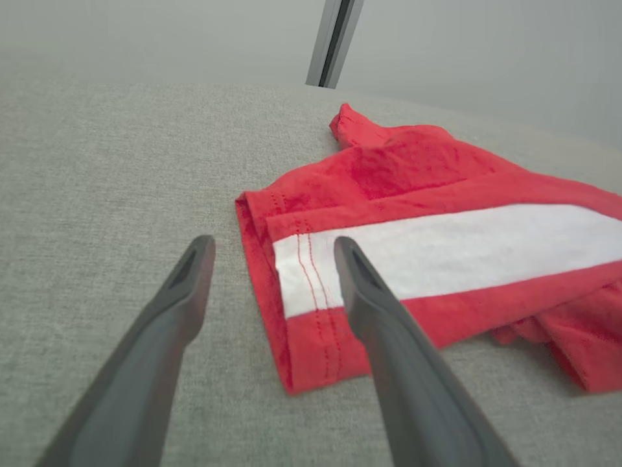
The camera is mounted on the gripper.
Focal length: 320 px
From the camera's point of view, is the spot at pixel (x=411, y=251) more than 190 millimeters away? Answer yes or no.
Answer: no
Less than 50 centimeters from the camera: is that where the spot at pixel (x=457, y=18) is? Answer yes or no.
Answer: no
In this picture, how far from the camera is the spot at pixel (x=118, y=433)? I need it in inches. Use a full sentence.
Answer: Along the camera's viewing axis, the spot at pixel (x=118, y=433) is 2 inches out.
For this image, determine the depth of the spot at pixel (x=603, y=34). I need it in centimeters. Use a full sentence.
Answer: The distance from the camera to the spot at pixel (x=603, y=34) is 69 centimeters.
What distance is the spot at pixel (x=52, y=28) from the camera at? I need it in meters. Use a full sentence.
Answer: The spot at pixel (x=52, y=28) sits 0.49 meters from the camera.
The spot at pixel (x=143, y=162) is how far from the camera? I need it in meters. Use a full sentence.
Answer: The camera sees the spot at pixel (x=143, y=162) at a depth of 0.19 meters.
